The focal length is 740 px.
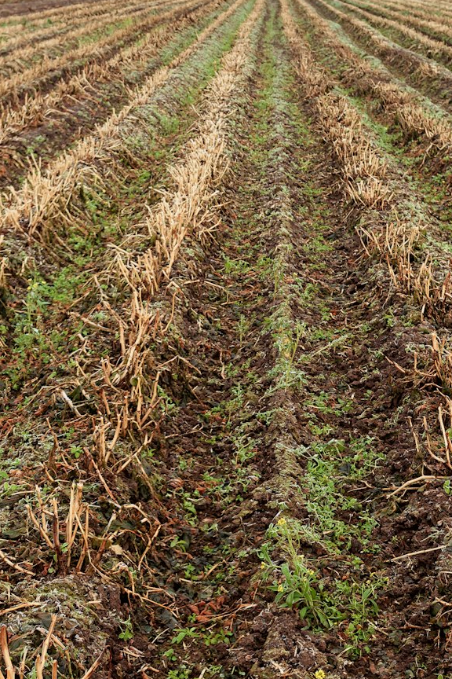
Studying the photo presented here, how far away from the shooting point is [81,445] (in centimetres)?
546

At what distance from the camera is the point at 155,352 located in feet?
22.1

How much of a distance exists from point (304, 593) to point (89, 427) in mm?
2179

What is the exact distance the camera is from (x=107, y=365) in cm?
607

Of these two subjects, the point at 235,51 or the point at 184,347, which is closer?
the point at 184,347

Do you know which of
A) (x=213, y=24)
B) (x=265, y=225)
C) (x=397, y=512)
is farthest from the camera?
(x=213, y=24)

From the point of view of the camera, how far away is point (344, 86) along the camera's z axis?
60.6ft

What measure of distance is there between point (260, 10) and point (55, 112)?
1101 inches

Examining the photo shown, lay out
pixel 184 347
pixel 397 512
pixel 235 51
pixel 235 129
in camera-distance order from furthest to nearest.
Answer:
pixel 235 51 > pixel 235 129 > pixel 184 347 > pixel 397 512

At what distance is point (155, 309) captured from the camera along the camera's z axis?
7242 mm

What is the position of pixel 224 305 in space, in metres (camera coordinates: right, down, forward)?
(-0.01, -0.38, 8.10)

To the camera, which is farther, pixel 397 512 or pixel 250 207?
pixel 250 207

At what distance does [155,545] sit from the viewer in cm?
495

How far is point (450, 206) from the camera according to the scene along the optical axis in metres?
10.6

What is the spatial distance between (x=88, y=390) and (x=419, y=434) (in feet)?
8.70

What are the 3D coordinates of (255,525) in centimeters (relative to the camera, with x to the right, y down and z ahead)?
(20, 124, 500)

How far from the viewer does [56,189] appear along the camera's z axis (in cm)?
999

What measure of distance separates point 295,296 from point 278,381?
175 centimetres

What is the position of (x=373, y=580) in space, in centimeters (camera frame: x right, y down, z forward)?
(91, 147, 454)

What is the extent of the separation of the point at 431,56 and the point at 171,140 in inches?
480

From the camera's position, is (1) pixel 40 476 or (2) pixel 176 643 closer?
(2) pixel 176 643

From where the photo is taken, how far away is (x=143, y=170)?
41.0 feet

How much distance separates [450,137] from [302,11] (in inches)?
1136
